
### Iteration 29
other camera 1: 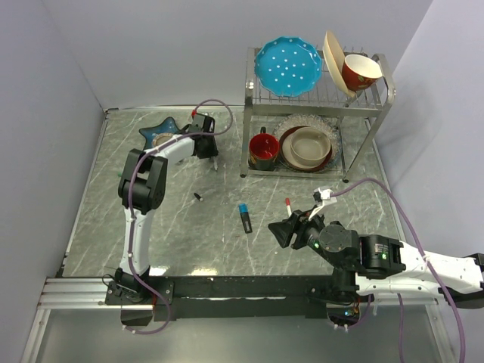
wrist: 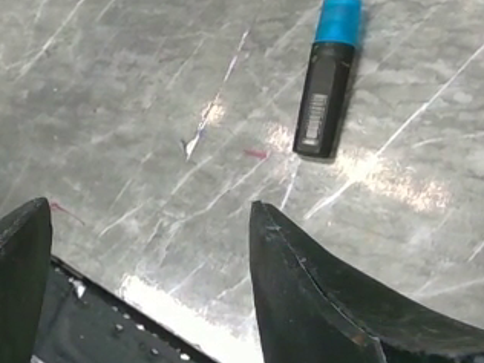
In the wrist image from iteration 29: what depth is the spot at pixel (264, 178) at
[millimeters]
399 mm

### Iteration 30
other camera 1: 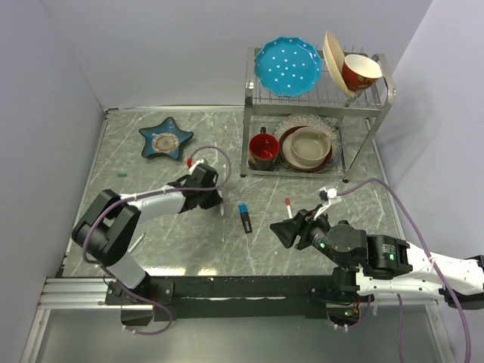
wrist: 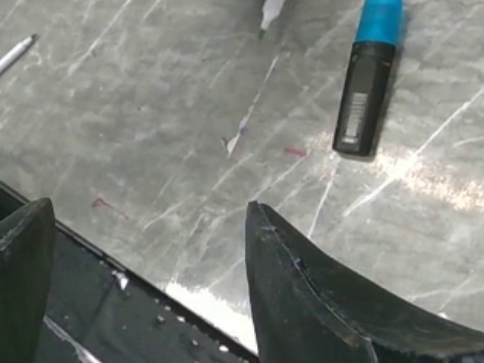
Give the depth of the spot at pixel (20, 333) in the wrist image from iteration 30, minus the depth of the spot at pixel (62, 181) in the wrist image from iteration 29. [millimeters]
-351 mm
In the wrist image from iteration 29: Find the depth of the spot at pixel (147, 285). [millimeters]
413 mm
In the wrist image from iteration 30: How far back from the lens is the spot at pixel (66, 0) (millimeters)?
568 mm
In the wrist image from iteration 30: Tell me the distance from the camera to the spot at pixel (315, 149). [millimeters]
410 mm
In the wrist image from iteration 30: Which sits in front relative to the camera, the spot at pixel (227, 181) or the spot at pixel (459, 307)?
the spot at pixel (459, 307)
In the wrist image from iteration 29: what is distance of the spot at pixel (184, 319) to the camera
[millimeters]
396 mm
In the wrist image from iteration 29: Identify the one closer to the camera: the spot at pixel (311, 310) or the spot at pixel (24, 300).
the spot at pixel (311, 310)
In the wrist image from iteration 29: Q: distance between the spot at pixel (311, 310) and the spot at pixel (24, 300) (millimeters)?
64 mm
